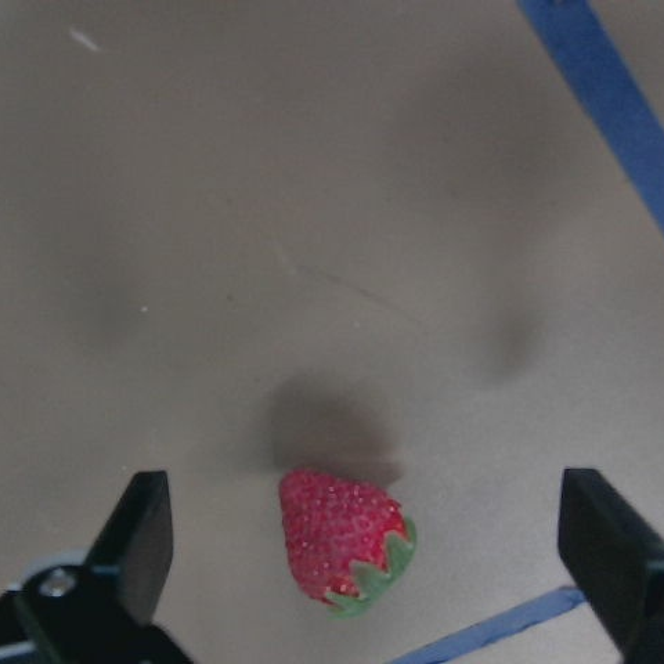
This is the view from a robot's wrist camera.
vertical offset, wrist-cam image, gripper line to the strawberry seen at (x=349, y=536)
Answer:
0.6 cm down
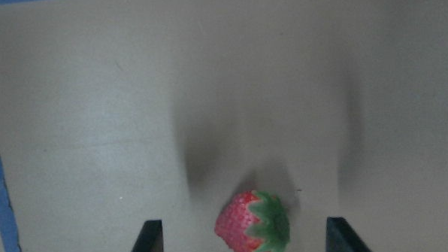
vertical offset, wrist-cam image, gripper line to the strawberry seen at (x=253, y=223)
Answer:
1.0 cm up
